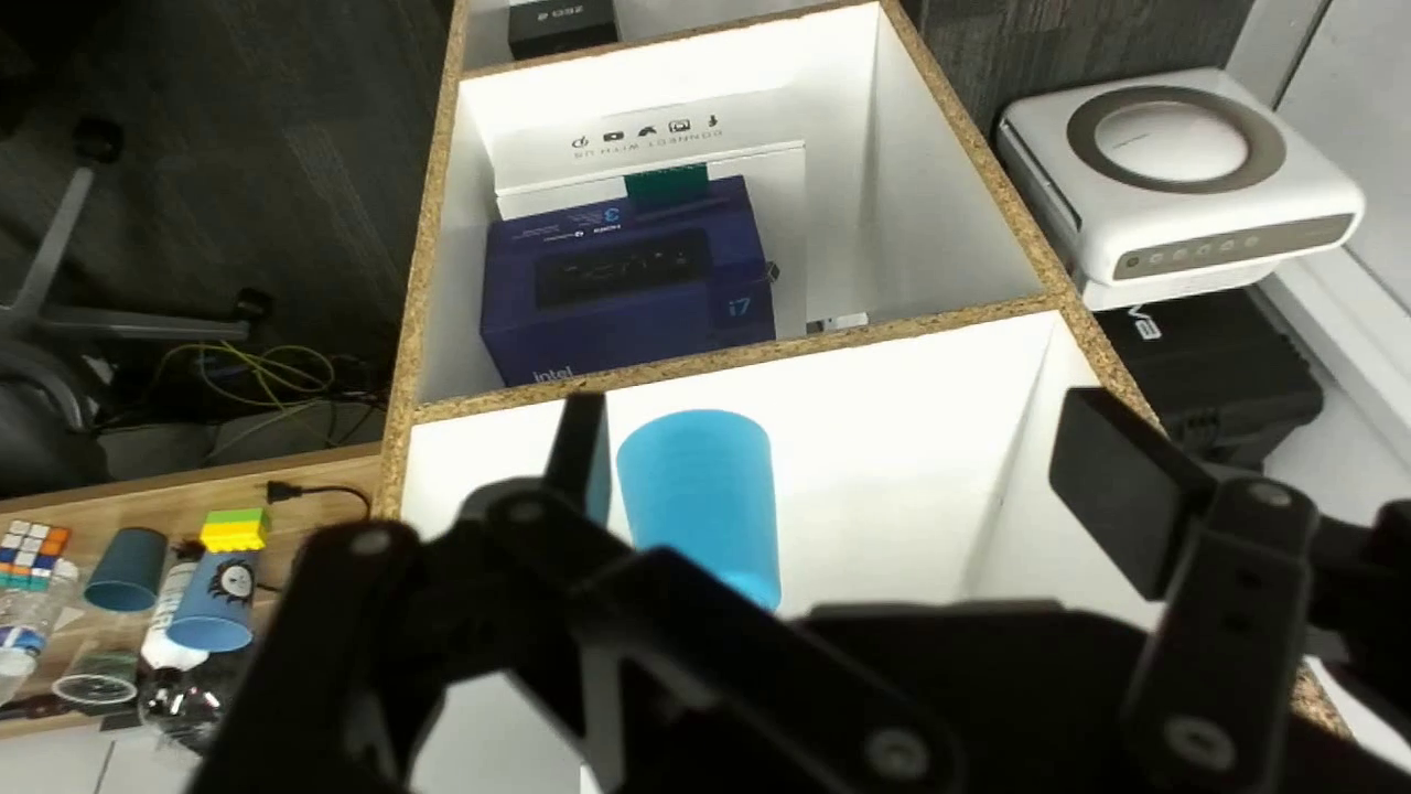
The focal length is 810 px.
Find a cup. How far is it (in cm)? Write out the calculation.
Position in the image: (125, 580)
Edge pixels: (115, 611), (136, 527)
Apparent size = sqrt((136 - 115)^2 + (611 - 527)^2) = 87 px
True size ≈ 10.8 cm
Depth = focal length * true size / apparent size = 810 * 10.8 / 87 = 100.6 cm
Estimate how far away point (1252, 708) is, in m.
0.074
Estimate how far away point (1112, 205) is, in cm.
122.6
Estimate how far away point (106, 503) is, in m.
1.043
